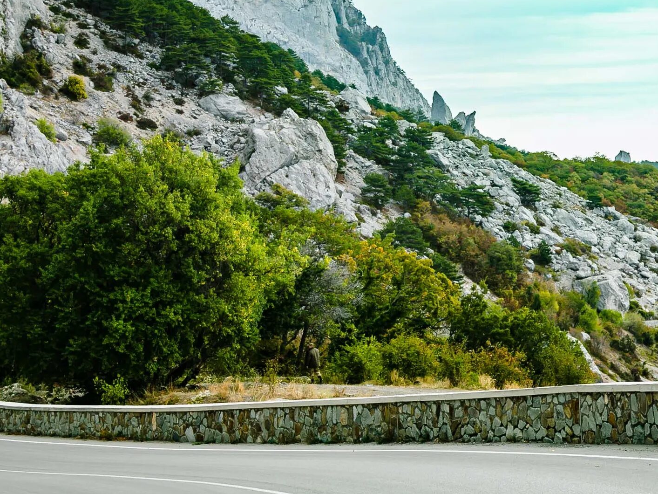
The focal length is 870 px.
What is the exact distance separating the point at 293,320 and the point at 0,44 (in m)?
54.6

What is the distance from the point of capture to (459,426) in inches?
650

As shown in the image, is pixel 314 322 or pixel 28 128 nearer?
pixel 314 322

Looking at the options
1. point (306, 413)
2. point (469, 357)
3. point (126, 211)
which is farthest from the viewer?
point (469, 357)

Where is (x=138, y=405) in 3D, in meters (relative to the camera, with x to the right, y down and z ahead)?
(-5.28, 4.42, 24.90)

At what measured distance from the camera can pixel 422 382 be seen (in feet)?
103

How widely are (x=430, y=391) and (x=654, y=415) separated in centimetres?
1479

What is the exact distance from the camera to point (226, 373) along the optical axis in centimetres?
3260

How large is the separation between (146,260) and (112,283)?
1.28 m

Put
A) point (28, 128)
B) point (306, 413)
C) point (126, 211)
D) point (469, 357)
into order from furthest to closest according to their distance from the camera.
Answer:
point (28, 128)
point (469, 357)
point (126, 211)
point (306, 413)

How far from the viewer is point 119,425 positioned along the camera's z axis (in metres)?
24.1

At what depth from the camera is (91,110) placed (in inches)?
3143

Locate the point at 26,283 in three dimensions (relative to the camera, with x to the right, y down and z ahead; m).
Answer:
(-10.68, 1.26, 31.70)

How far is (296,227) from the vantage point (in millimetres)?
38348

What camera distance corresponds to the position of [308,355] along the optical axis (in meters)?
36.1

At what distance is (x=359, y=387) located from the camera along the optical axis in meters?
27.9

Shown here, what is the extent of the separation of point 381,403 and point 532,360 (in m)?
22.6

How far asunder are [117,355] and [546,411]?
16641 mm

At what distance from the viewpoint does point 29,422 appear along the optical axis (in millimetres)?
27119

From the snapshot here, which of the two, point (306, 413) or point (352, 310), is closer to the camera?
point (306, 413)

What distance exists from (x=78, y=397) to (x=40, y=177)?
31.6 ft

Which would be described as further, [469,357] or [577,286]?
[577,286]

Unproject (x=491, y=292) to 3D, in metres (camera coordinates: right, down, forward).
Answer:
(13.21, 3.71, 70.31)
